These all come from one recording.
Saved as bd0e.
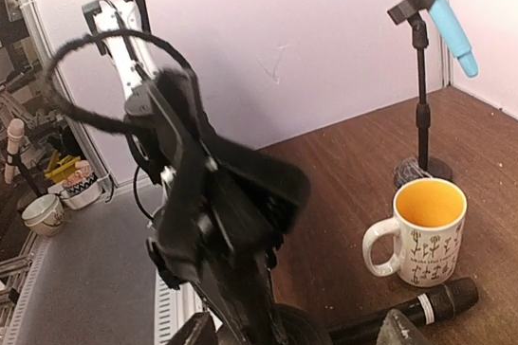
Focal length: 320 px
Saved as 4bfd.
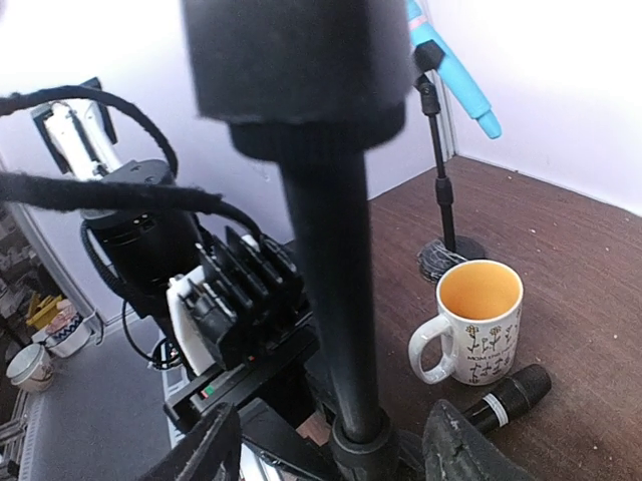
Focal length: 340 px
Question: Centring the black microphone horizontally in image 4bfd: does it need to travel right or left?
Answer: left

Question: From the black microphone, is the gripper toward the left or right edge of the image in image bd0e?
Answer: left

